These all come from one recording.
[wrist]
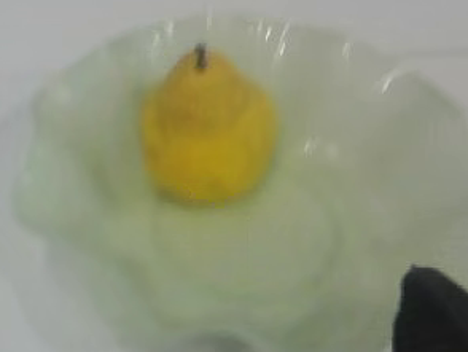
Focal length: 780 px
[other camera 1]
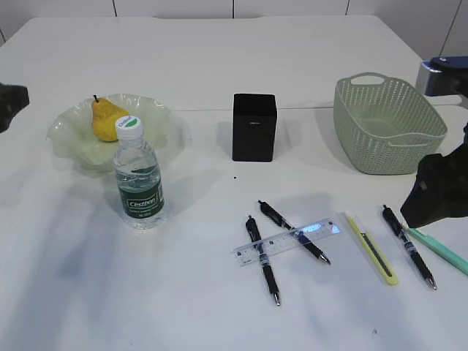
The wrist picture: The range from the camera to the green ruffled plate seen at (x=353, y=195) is 418 mm.
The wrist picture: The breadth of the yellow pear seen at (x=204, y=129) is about 70 mm.
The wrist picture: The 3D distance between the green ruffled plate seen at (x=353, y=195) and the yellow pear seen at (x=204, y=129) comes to 108 mm.
